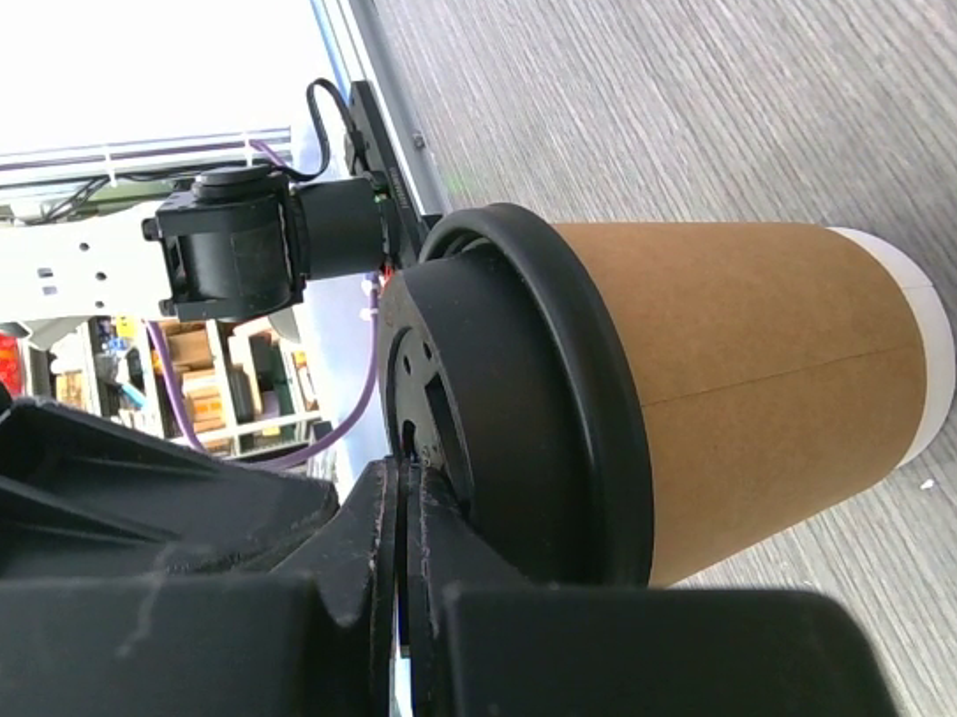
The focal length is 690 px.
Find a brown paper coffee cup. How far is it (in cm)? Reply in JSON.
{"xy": [785, 353], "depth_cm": 11.4}
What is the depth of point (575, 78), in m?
0.244
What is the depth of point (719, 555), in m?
0.120
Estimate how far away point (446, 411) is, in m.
0.120
